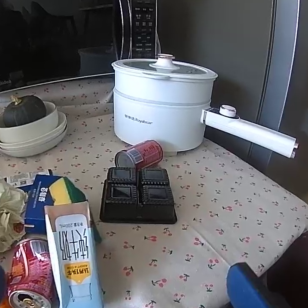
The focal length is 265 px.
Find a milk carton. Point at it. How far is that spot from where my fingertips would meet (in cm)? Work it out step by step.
Where the fingertips would meet: at (114, 260), depth ≈ 13.1 cm
Milk carton: at (74, 260), depth ≈ 26.8 cm
Forward = object depth - fingertip depth = 26.8 - 13.1 = 13.7 cm
Right of the fingertips ≈ -4.3 cm
Down from the fingertips ≈ 3.8 cm
Straight-line distance = √(forward² + right² + down²) = √(13.7² + (-4.3)² + 3.8²) = 14.9 cm
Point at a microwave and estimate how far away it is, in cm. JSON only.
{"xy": [67, 36], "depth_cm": 54.4}
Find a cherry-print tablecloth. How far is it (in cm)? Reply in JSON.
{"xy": [170, 264], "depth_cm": 31.7}
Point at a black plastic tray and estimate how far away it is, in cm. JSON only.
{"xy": [138, 200], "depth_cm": 38.4}
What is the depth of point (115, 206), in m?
0.377
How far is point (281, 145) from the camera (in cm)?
42.7
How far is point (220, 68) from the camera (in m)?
0.657
